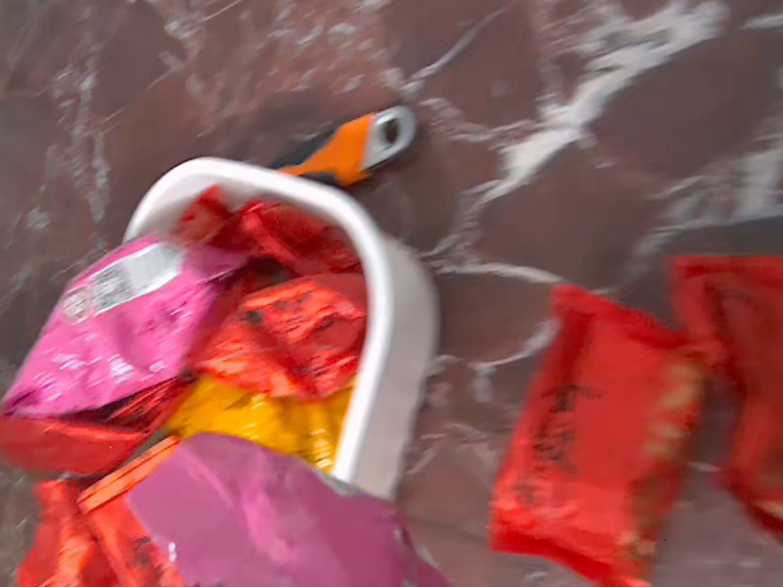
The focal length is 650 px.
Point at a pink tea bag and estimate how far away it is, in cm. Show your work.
Pixel: (131, 318)
Endpoints: (60, 297), (186, 370)
Span in pixels = √((186 - 60)² + (370 - 297)²) = 146 px
Actual span ≈ 6.4 cm
Distance = focal length × actual span / span in pixels = 650 × 6.4 / 146 = 28.5 cm
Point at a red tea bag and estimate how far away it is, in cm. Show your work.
Pixel: (590, 474)
Endpoints: (563, 564), (639, 312)
Span in pixels = √((639 - 563)² + (564 - 312)²) = 263 px
Actual span ≈ 8.6 cm
Distance = focal length × actual span / span in pixels = 650 × 8.6 / 263 = 21.3 cm
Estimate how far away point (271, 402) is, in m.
0.28
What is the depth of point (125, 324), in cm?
28.4
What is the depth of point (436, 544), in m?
0.28
